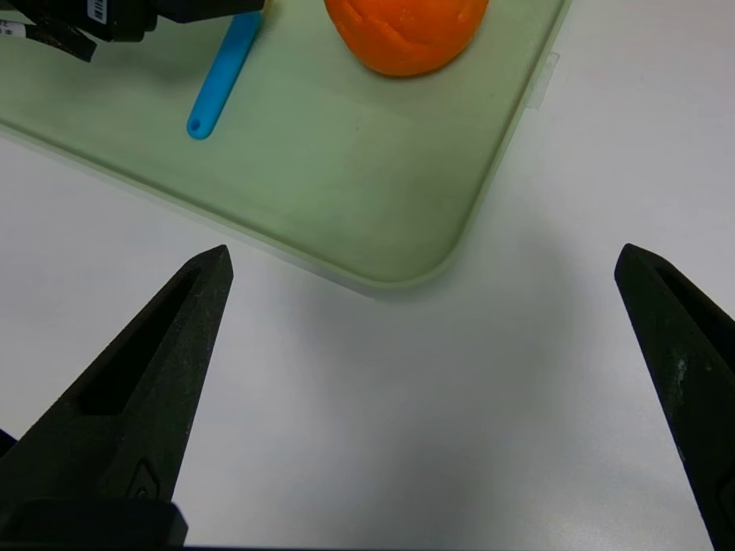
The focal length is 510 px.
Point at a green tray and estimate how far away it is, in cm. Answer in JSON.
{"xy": [345, 162], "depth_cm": 24.9}
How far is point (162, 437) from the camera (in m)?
0.080
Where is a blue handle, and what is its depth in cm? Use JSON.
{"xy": [245, 24], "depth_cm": 26.9}
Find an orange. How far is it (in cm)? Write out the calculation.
Location: (407, 36)
Endpoints: (342, 38), (472, 38)
Size in the image = 472 - 342 = 130 px
Physical size: about 5.7 cm
Depth = focal length * physical size / size in the image = 510 * 5.7 / 130 = 22.4 cm
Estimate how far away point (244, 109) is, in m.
0.268
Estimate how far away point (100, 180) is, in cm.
28.1
